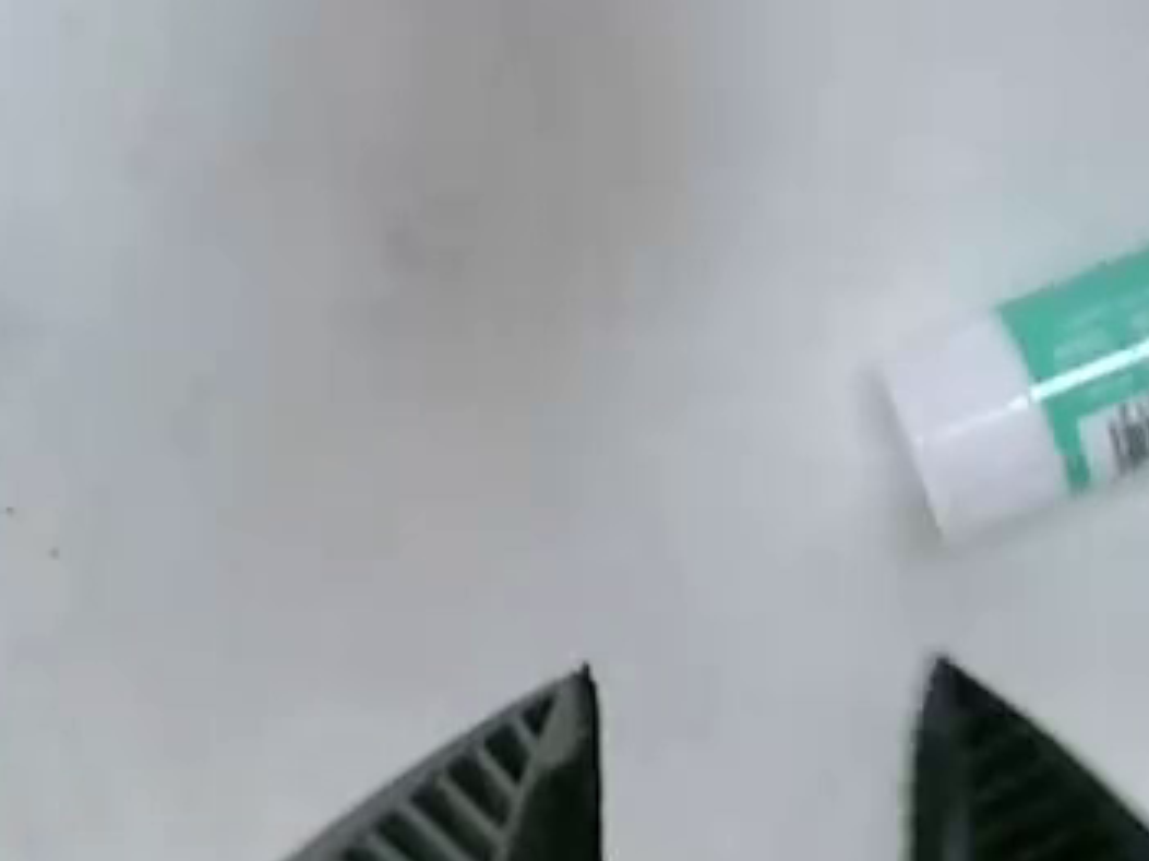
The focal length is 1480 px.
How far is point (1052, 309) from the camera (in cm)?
14.8
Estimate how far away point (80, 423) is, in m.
0.15
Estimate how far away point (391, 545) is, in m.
0.16
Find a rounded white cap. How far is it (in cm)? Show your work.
Pixel: (967, 407)
Opposite edges: (940, 339), (1008, 516)
Span in the image = sqrt((1008 - 940)**2 + (516 - 339)**2) = 190 px
Real span ~ 1.9 cm
Distance from the camera = focal length * real span / span in the image = 1480 * 1.9 / 190 = 14.8 cm
